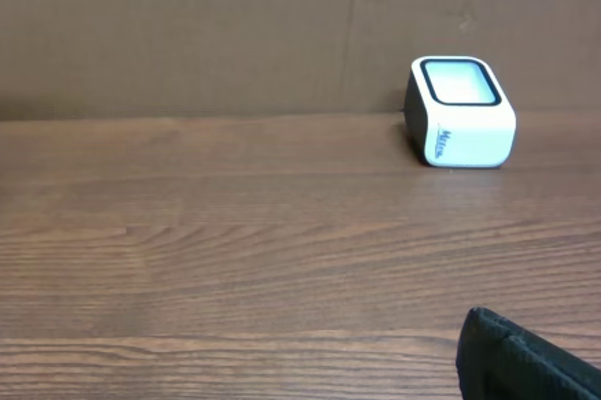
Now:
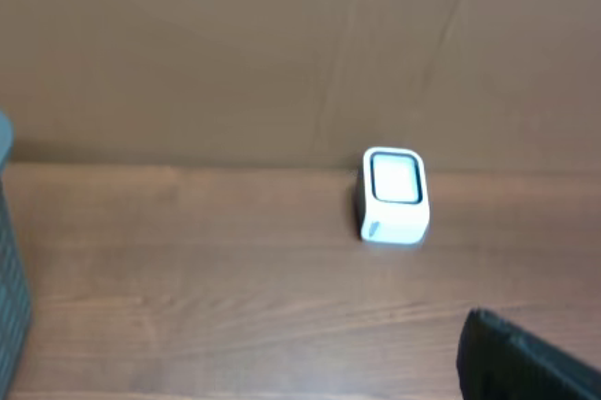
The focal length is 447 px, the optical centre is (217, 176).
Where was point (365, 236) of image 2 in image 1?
[431, 157]
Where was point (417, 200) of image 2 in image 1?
[495, 102]
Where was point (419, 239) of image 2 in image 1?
[505, 156]
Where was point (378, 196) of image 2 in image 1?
[440, 100]
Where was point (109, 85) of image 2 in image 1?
[93, 7]
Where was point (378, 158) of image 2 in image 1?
[430, 65]
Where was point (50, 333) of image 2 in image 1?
out of view
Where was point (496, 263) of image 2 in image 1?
out of view
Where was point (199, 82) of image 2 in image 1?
out of view
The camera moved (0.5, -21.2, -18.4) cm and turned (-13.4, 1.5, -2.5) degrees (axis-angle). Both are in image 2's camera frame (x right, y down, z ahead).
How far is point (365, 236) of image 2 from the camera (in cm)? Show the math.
In image 1: (431, 157)
Lens distortion: small
Corrected for the turn = (431, 157) rotated by (13.4, -1.5, 2.5) degrees = (427, 60)
Disparity in y = 60 - 236 = -176 px
Pixels from centre = 60 - 176 = -116 px
Depth = (focal length * move down - pixels from centre * move ahead) / disparity = (447 * (-21.2) - (-116) * (-18.4)) / (-176) = (-9476.4 - 2134.4) / (-176) = -11610.8 / (-176) = 66.0 cm
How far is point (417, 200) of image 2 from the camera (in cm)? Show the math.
In image 1: (495, 102)
Lens distortion: small
Corrected for the turn = (495, 102) rotated by (13.4, -1.5, 2.5) degrees = (502, 3)
Disparity in y = 3 - 200 = -197 px
Pixels from centre = 3 - 176 = -173 px
Depth = (focal length * move down - pixels from centre * move ahead) / disparity = (447 * (-21.2) - (-173) * (-18.4)) / (-197) = (-9476.4 - 3183.2) / (-197) = -12659.6 / (-197) = 64.3 cm
